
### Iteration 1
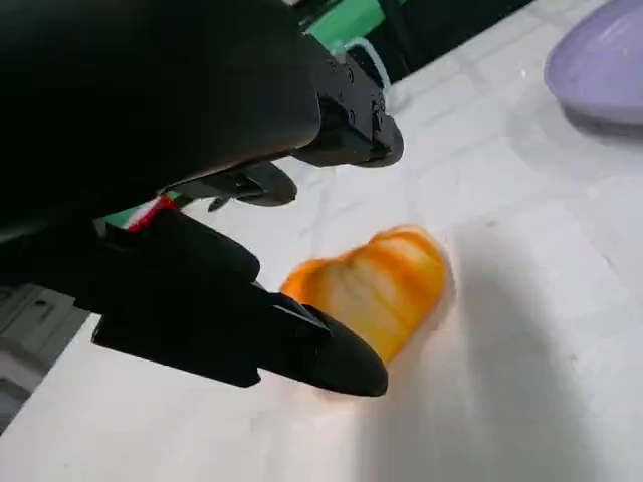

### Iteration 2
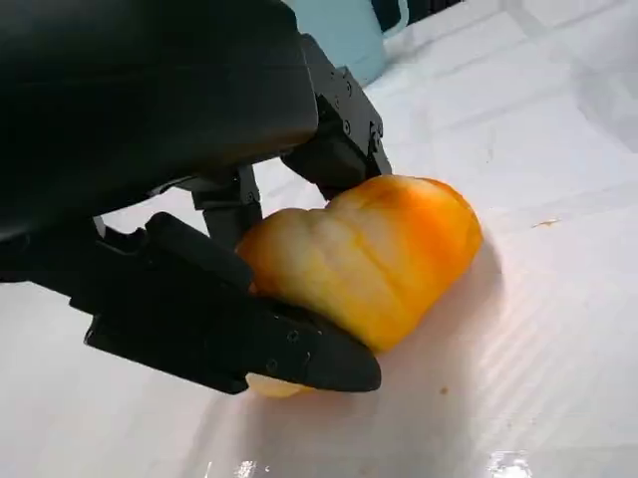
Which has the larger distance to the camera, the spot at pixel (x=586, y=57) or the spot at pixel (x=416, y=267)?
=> spot at pixel (x=586, y=57)
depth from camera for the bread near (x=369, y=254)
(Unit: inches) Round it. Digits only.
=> 5
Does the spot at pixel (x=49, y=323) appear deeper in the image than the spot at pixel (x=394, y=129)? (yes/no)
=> Yes
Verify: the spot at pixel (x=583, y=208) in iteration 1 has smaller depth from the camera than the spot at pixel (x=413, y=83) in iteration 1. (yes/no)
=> Yes
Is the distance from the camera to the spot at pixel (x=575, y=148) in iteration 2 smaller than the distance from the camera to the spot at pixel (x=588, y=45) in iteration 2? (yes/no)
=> Yes
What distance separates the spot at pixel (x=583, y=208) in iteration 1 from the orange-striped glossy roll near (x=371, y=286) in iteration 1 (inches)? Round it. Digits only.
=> 5
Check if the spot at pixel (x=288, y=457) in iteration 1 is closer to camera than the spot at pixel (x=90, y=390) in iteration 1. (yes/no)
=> Yes
